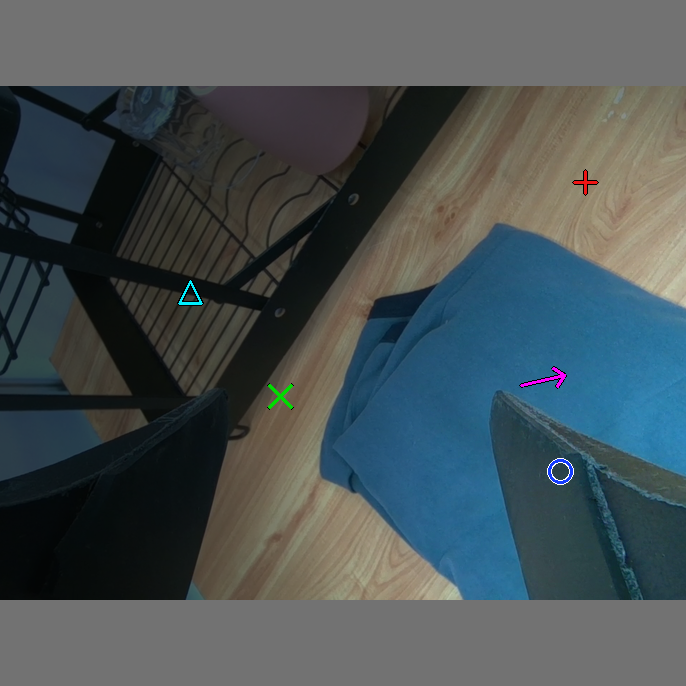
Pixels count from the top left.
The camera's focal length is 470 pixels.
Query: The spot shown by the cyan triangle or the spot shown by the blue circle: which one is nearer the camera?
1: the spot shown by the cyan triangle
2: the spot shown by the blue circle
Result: 2: the spot shown by the blue circle
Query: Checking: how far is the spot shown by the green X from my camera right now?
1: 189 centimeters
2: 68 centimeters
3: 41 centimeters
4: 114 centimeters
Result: 3: 41 centimeters
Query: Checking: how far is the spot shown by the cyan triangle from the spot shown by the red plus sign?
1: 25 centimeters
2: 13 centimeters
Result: 1: 25 centimeters
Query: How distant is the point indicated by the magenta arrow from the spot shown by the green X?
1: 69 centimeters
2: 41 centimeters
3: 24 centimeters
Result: 3: 24 centimeters
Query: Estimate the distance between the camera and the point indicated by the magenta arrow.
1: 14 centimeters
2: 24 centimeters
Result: 2: 24 centimeters
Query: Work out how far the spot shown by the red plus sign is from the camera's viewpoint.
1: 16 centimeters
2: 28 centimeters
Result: 2: 28 centimeters
